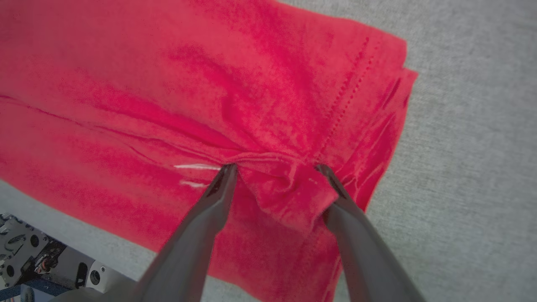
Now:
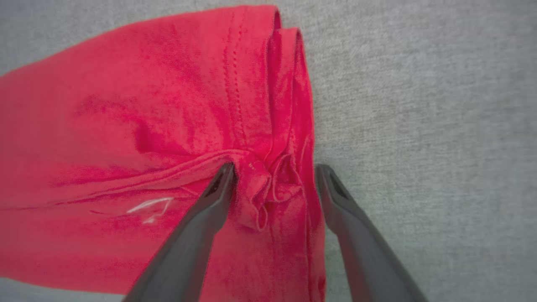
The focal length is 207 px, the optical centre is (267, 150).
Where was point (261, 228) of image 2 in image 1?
[295, 229]
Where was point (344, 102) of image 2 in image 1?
[422, 147]
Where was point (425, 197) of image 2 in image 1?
[451, 256]
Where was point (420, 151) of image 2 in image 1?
[465, 215]
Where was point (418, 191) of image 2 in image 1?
[448, 248]
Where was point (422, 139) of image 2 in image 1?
[471, 205]
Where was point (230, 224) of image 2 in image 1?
[265, 214]
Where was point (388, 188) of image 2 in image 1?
[424, 237]
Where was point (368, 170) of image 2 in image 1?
[416, 215]
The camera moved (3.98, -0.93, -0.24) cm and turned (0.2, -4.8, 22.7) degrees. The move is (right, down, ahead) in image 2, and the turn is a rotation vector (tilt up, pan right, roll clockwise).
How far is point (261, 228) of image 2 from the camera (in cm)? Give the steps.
Same point in image 1: (295, 229)
Lens distortion: small
With the camera's turn undone = (295, 229) rotated by (-0.2, 4.8, -22.7) degrees = (342, 211)
Shift in x = 342 - 261 = 81 px
Pixels from centre = 342 - 267 = 75 px
Depth = (focal length × move right - pixels from centre × move ahead) / shift = (207 × 3.98 - 75 × (-0.24)) / 81 = (823.86 - (-18)) / 81 = 841.86 / 81 = 10.4 cm
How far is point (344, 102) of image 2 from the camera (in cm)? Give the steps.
Same point in image 1: (422, 147)
Lens distortion: small
With the camera's turn undone = (422, 147) rotated by (-0.2, 4.8, -22.7) degrees = (436, 80)
Shift in x = 436 - 344 = 92 px
Pixels from centre = 436 - 267 = 169 px
Depth = (focal length × move right - pixels from centre × move ahead) / shift = (207 × 3.98 - 169 × (-0.24)) / 92 = (823.86 - (-40.56)) / 92 = 864.42 / 92 = 9.4 cm
